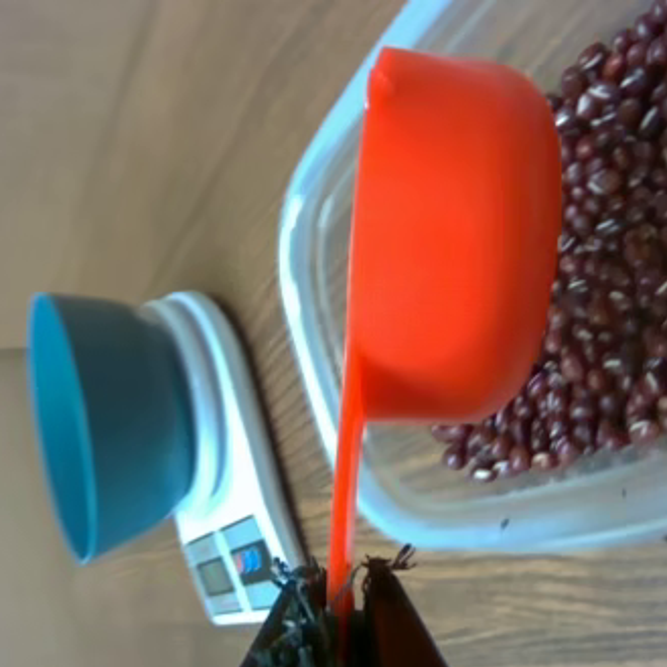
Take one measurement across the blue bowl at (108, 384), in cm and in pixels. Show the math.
True size: about 13.9 cm
Edges: (97, 299), (129, 540)
Size in pixels = sqrt((129 - 97)^2 + (540 - 299)^2) = 243 px
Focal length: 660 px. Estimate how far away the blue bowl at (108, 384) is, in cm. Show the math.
Distance = focal length * true size / size in pixels = 660 * 13.9 / 243 = 37.8 cm
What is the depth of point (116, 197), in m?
0.603
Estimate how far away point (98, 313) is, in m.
0.370
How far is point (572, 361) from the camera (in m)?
0.167
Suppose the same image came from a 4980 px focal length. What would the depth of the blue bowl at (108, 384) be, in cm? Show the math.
Distance = focal length * true size / size in pixels = 4980 * 13.9 / 243 = 284.9 cm
